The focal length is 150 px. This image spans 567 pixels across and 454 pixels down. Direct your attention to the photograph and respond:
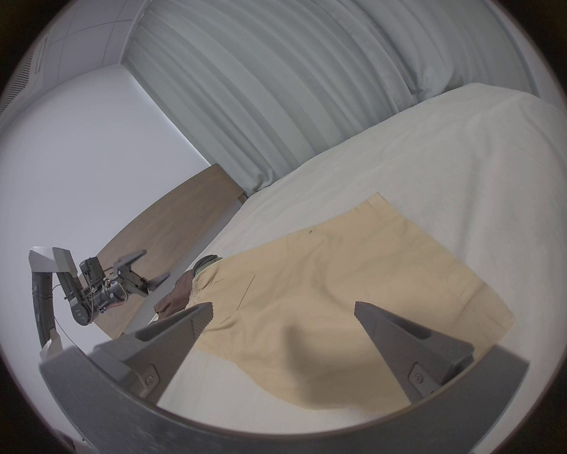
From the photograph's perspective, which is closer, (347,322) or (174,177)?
(347,322)

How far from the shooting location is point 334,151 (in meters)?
0.776

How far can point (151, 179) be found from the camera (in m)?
0.909

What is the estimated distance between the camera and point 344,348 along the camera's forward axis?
103 mm

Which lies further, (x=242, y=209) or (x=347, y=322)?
(x=242, y=209)

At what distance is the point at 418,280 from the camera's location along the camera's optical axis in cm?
11.0

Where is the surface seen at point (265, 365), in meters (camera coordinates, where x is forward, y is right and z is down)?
(0.127, -0.018, 0.143)

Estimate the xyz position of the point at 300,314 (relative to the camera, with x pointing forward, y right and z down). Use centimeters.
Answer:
(14.9, 1.9, 9.1)

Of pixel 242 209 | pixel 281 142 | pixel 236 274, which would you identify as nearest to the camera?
pixel 236 274

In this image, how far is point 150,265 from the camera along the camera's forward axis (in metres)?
0.736

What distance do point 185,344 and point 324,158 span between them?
0.893 metres

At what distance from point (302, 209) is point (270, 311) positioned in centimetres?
30.7

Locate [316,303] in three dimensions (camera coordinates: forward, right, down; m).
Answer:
(0.149, 0.035, 0.080)

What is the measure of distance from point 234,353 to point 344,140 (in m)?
1.132

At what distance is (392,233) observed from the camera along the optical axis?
0.563 ft

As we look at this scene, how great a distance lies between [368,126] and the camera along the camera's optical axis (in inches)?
30.24

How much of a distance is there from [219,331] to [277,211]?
436 millimetres

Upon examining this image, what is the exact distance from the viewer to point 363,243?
7.72 inches

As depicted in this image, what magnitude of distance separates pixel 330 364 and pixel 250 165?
1.331 meters

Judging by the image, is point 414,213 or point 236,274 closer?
point 414,213

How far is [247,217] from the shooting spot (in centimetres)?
82.9

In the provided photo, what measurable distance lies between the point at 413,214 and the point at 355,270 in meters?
0.113

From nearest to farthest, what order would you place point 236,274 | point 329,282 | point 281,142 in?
point 329,282 → point 236,274 → point 281,142
